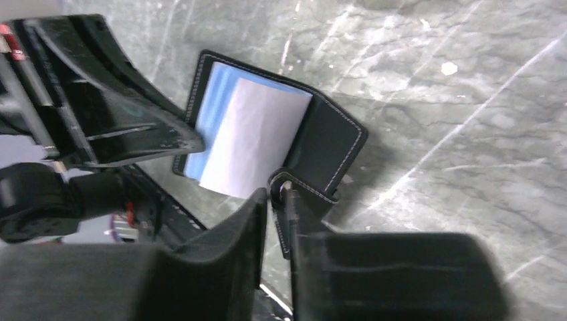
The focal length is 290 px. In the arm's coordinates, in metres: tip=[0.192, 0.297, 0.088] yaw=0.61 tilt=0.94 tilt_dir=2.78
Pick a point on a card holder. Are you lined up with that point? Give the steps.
Card holder: pixel (331, 135)
Where the gripper would land, going straight down: (338, 176)
Error right in the picture ≈ -0.008 m
Error up in the picture ≈ 0.027 m
Picture right, in the arm's axes = (cos(yaw), sin(yaw)) = (cos(0.61), sin(0.61)) = (0.820, 0.573)
Picture up, in the arm's axes = (-sin(yaw), cos(yaw)) = (-0.573, 0.820)
Move = error right · picture right + error up · picture up = -0.008 · (0.820, 0.573) + 0.027 · (-0.573, 0.820) = (-0.022, 0.018) m
Target = tip + move = (0.192, 0.297) + (-0.022, 0.018) = (0.170, 0.315) m
Distance to move = √((-0.022)² + 0.018²) = 0.028 m
Lined up (within 0.02 m)? 0.028 ≥ 0.02, so no
